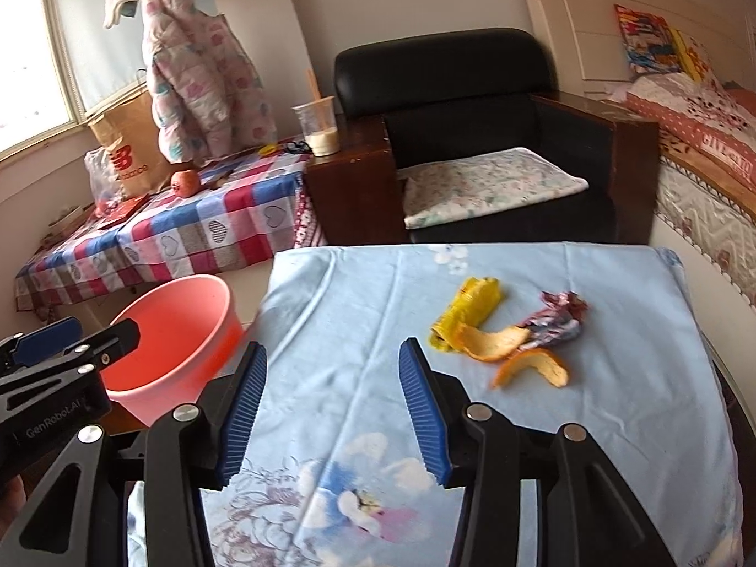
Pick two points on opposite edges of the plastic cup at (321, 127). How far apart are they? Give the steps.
True size ≈ 7.6 cm
Edge pixels: (303, 134), (336, 123)
Apparent size = √((336 − 303)² + (134 − 123)²) = 35 px
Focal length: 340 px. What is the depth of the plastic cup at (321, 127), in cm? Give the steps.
Depth = focal length × true size ÷ apparent size = 340 × 7.6 ÷ 35 = 73.8 cm
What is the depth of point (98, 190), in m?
1.07
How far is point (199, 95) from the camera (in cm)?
85.8
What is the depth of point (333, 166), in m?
0.66
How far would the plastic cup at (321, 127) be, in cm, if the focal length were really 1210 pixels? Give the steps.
Depth = focal length × true size ÷ apparent size = 1210 × 7.6 ÷ 35 = 262.7 cm
